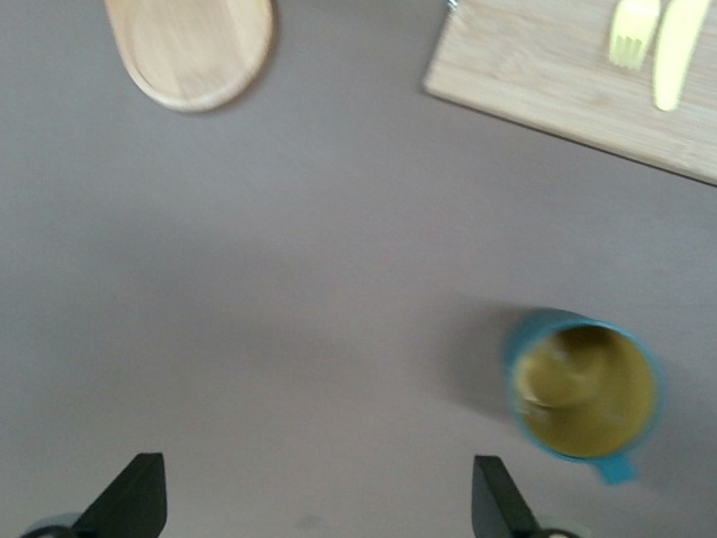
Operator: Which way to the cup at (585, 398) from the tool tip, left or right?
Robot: The answer is right.
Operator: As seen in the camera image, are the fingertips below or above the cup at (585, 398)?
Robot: The fingertips appear below the cup at (585, 398) in the camera image.
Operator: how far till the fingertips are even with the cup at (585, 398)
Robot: Estimated 20.2 centimetres.
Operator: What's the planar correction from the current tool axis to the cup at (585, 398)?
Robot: Shift 17.6 centimetres right and 3.4 centimetres down.
